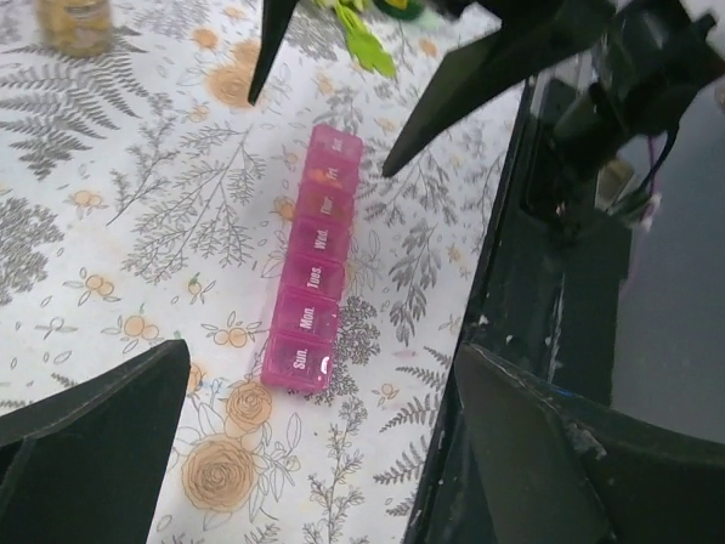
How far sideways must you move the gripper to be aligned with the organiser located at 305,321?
left by 1.2 centimetres

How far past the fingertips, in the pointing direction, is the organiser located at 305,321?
roughly 9.1 centimetres

